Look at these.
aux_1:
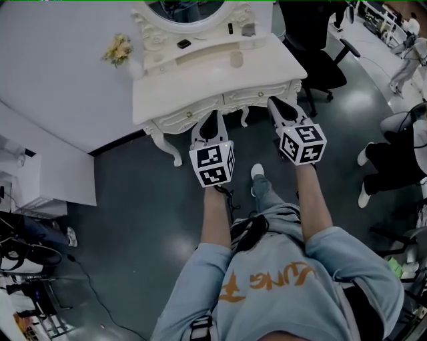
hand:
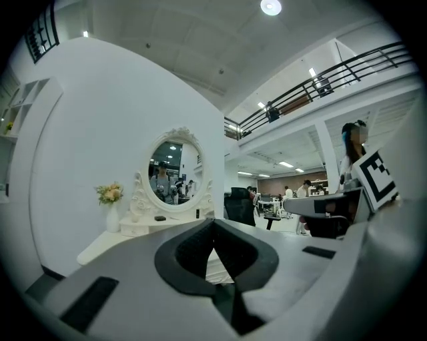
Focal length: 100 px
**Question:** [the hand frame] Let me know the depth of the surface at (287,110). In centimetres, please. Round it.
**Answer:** around 254 centimetres

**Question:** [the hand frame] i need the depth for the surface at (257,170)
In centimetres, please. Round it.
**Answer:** around 497 centimetres

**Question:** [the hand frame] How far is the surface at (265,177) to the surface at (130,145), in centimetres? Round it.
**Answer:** around 589 centimetres

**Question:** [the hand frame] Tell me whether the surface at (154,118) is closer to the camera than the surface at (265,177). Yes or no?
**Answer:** yes

